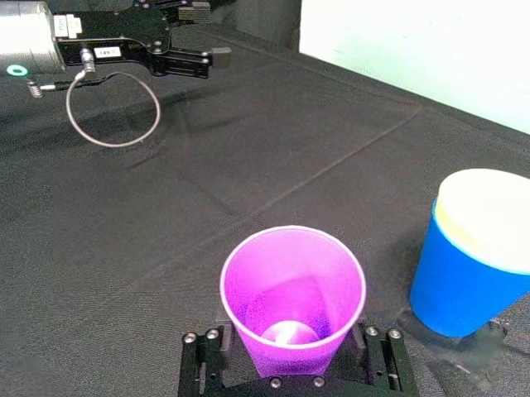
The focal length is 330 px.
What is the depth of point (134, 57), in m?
0.303
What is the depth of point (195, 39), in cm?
67.8
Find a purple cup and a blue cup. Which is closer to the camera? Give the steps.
Purple cup: pixel (293, 284), depth ≈ 18.4 cm
Blue cup: pixel (469, 277), depth ≈ 16.2 cm
Depths: 16.2 < 18.4
Closer: blue cup
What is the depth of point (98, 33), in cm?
28.6
